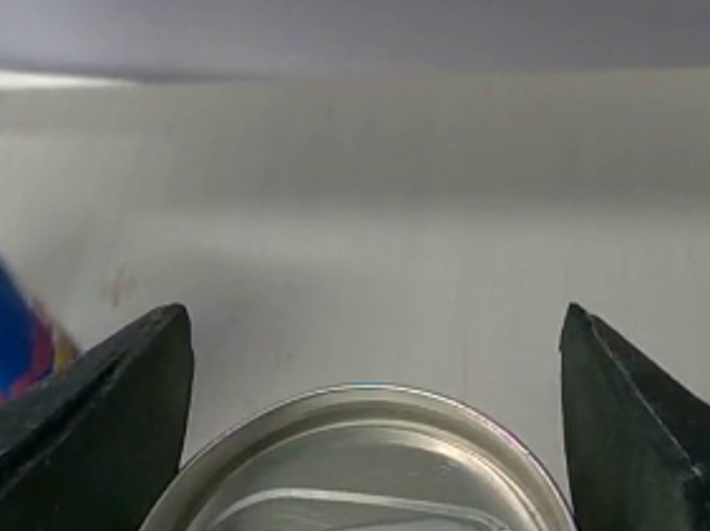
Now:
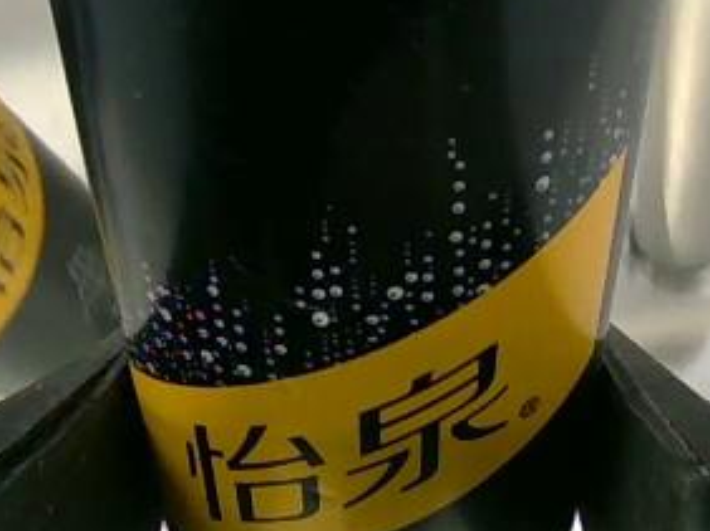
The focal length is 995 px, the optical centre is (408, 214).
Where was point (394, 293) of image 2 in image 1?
out of view
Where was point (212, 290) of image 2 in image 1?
moved
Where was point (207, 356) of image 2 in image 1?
moved
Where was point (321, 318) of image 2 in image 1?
out of view
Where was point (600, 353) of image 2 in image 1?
on the gripper
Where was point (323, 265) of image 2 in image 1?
out of view
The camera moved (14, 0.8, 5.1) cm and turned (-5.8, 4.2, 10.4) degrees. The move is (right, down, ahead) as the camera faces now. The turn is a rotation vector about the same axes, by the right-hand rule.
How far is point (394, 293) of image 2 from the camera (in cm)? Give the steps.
Match in image 1: out of view, so can't triangulate
Estimated depth ≈ 8.7 cm
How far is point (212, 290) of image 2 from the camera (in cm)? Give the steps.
Match in image 1: it moved, so can't triangulate
Estimated depth ≈ 8.8 cm
